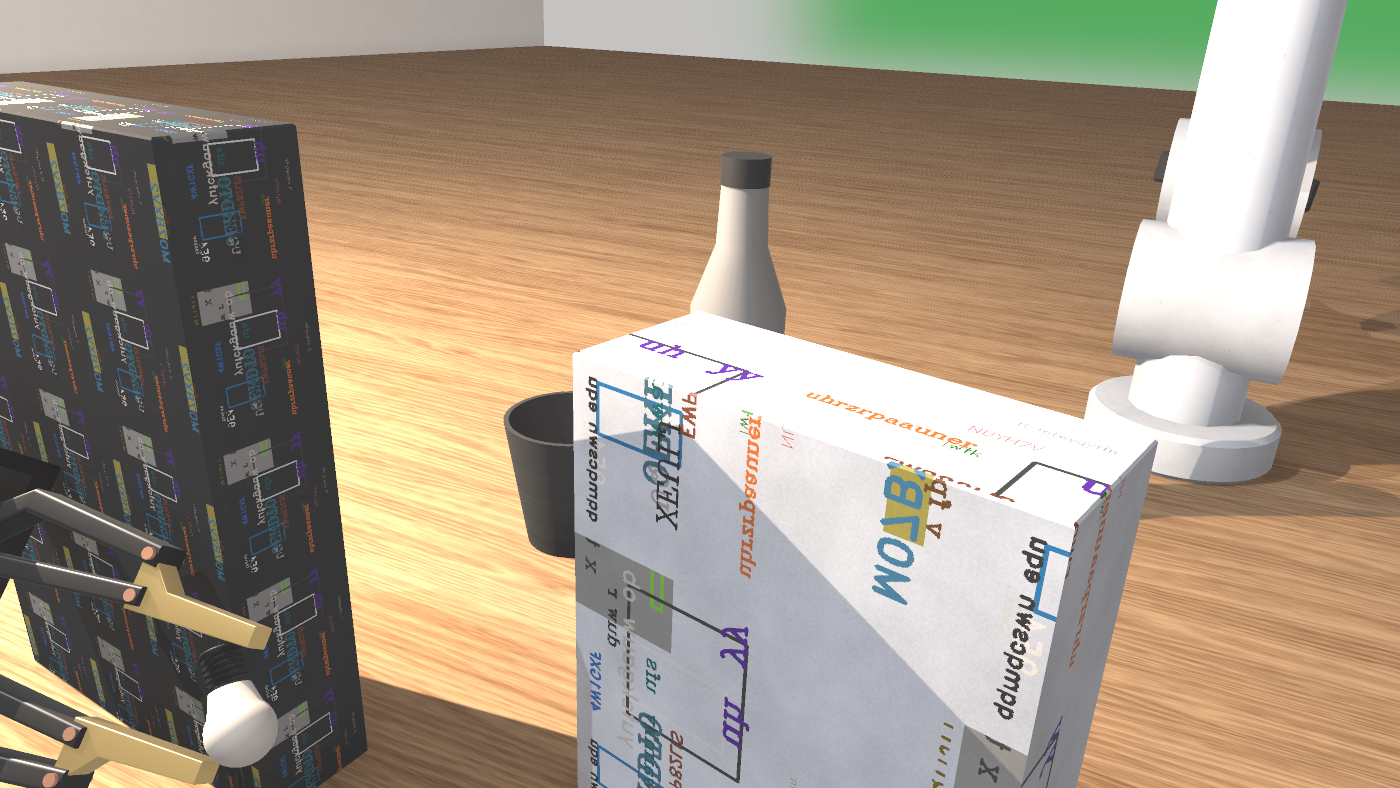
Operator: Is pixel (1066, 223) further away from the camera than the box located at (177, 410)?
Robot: yes
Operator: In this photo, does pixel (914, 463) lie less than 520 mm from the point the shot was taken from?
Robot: yes
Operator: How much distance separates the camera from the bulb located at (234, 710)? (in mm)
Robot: 321 mm
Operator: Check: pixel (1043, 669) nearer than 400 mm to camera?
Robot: yes
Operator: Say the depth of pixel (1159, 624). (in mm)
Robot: 553 mm
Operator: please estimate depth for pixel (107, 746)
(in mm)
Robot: 328 mm
